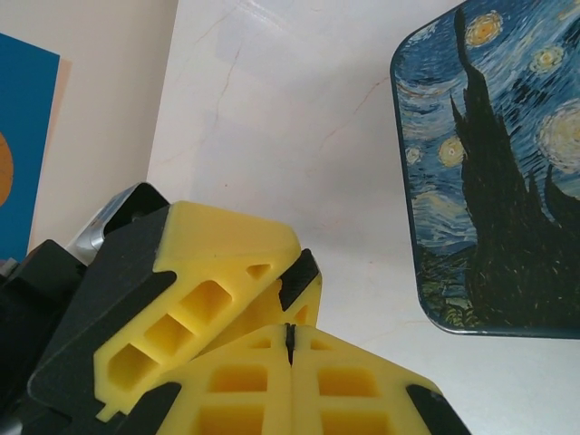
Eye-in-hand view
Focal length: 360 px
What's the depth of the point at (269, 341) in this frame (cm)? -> Depth: 8.2 cm.
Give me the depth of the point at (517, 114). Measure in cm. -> Depth: 12.3 cm.
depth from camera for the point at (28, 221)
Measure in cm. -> Estimated at 52.2 cm.
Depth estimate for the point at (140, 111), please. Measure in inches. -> Close to 24.0 in.
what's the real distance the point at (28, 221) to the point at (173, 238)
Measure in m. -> The distance is about 0.560 m.
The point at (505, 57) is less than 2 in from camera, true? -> no
